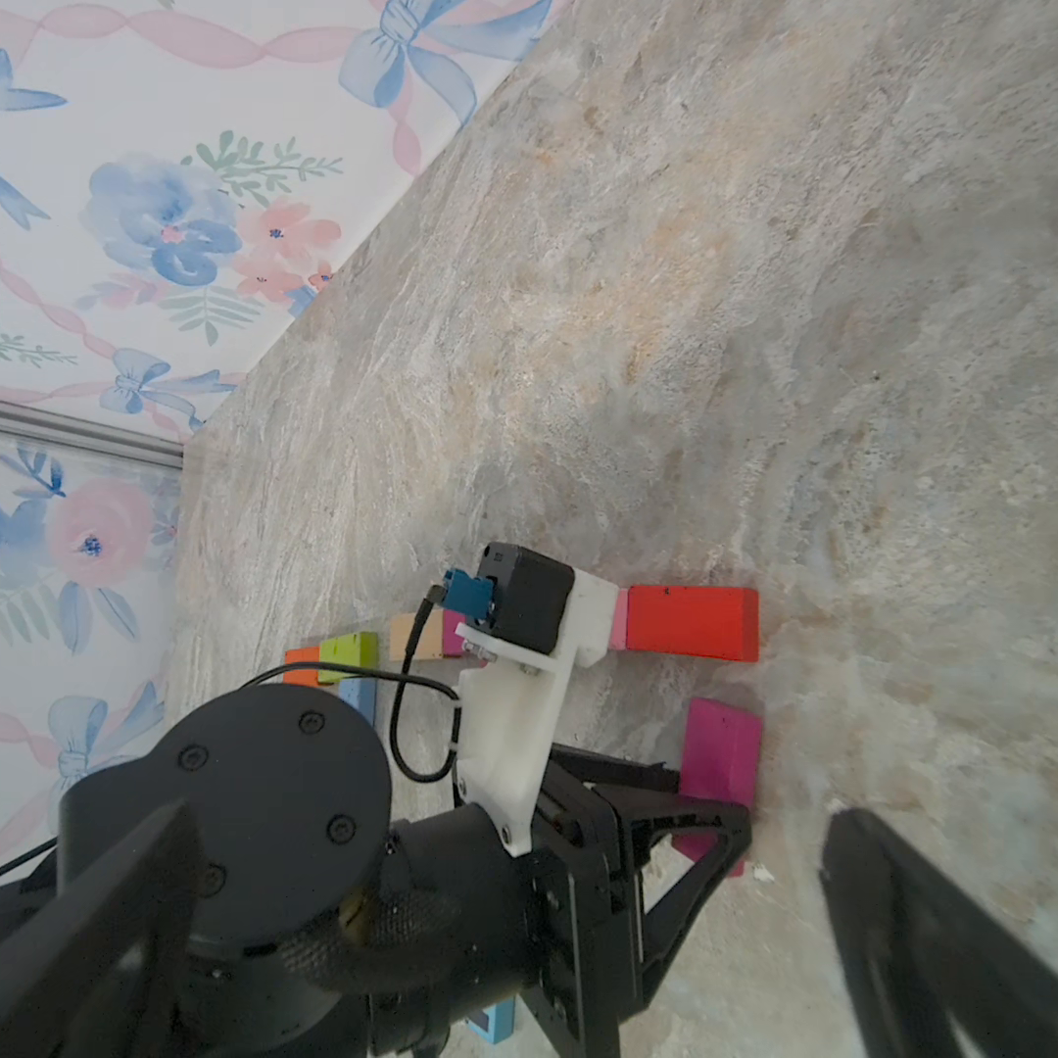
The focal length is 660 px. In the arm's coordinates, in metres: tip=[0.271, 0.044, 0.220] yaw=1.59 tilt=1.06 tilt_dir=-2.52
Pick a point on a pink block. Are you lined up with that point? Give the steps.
Pink block: at (725, 733)
Spot straight below the gripper: (948, 775)
Gap right in the picture ~ -0.079 m
Gap up in the picture ~ 0.013 m
Picture right, in the arm's axes = (cos(yaw), sin(yaw)) = (cos(1.59), sin(1.59)) = (-0.019, 1.000)
Picture up, in the arm's axes = (-sin(yaw), cos(yaw)) = (-1.000, -0.019)
Move = gap right * picture right + gap up * picture up = -0.079 * (-0.019, 1.000) + 0.013 * (-1.000, -0.019) = (-0.011, -0.079) m
Target = tip + move = (0.271, 0.044) + (-0.011, -0.079) = (0.260, -0.035) m
Distance to move = sqrt((-0.011)**2 + (-0.079)**2) = 0.080 m
Lined up (within 0.02 m)? 0.080 >= 0.02, so no
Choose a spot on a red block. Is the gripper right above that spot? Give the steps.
Red block: at (705, 623)
Spot straight below the gripper: (948, 775)
Gap right in the picture ~ -0.083 m
Gap up in the picture ~ 0.056 m
Picture right, in the arm's axes = (cos(yaw), sin(yaw)) = (cos(1.59), sin(1.59)) = (-0.019, 1.000)
Picture up, in the arm's axes = (-sin(yaw), cos(yaw)) = (-1.000, -0.019)
Move = gap right * picture right + gap up * picture up = -0.083 * (-0.019, 1.000) + 0.056 * (-1.000, -0.019) = (-0.054, -0.084) m
Target = tip + move = (0.271, 0.044) + (-0.054, -0.084) = (0.217, -0.040) m
Distance to move = sqrt((-0.054)**2 + (-0.084)**2) = 0.100 m
Lined up (within 0.02 m)? 0.100 >= 0.02, so no
